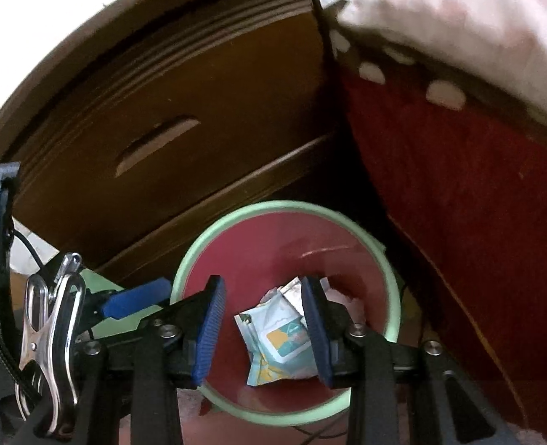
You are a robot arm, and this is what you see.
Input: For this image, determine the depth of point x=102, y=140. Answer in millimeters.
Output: It's roughly 186 millimeters from the lens.
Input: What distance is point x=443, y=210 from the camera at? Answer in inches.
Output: The depth is 7.9 inches.
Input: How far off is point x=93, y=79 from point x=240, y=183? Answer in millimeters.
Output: Looks like 197 millimeters.
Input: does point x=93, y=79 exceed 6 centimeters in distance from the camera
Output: Yes.
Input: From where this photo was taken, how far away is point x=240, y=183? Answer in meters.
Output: Close to 0.297 meters.
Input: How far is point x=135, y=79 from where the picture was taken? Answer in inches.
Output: About 6.4 inches.
